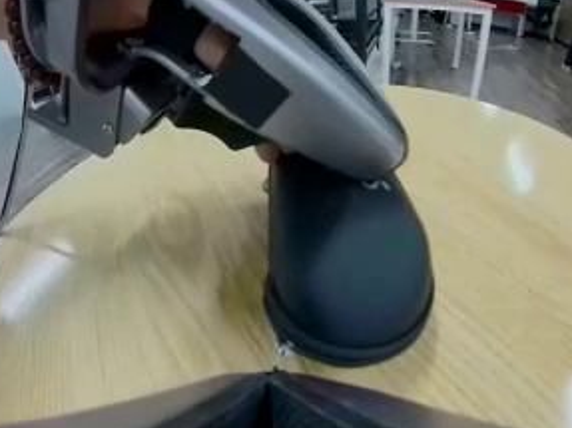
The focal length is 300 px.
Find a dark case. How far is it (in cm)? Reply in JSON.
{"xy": [351, 267], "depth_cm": 11.8}
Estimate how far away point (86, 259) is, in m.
0.199
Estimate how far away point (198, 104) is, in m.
0.140
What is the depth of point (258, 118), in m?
0.116
